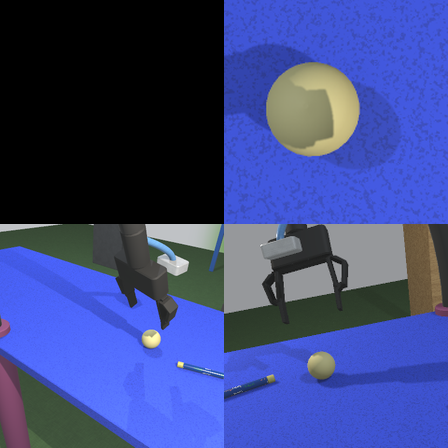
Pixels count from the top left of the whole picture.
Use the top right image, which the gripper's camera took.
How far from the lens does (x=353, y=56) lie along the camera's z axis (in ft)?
0.794

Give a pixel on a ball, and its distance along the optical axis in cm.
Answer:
[312,109], 18.8 cm

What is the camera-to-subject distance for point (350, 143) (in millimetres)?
240

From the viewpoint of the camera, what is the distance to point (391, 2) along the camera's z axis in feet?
0.792

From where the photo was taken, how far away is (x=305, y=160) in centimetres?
24.2

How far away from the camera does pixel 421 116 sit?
0.778ft

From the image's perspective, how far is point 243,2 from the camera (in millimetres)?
250

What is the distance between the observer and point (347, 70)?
24.2 centimetres
